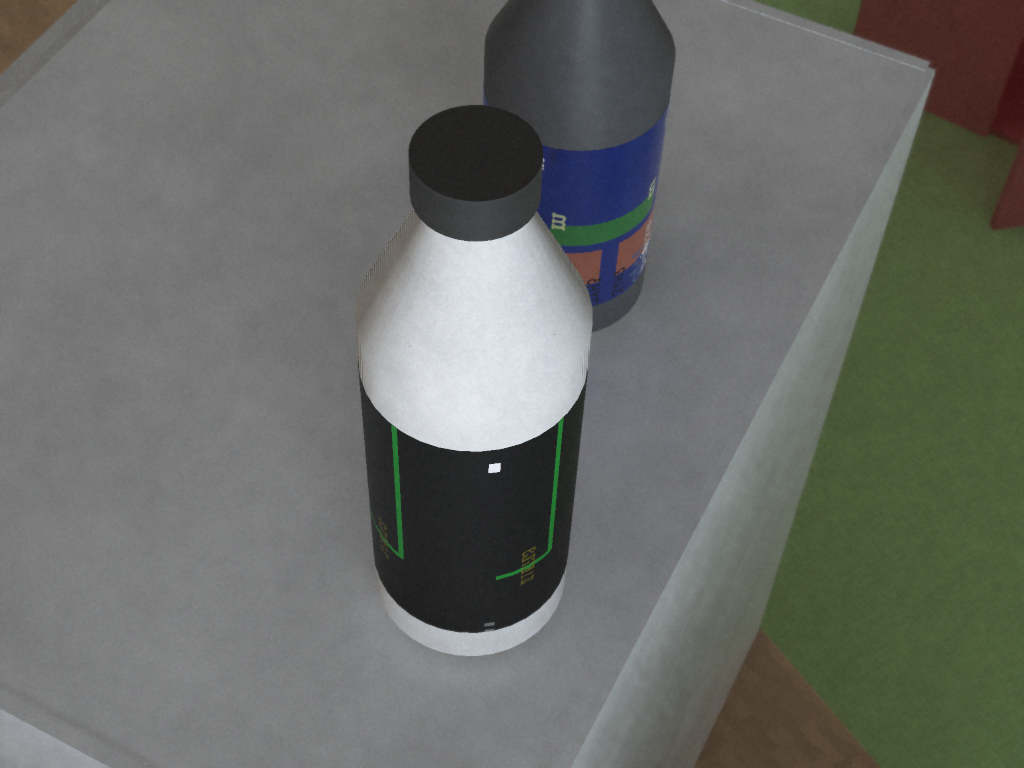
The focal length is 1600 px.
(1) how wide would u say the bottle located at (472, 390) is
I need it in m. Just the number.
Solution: 0.057
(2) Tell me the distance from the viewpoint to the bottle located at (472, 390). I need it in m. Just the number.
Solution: 0.381
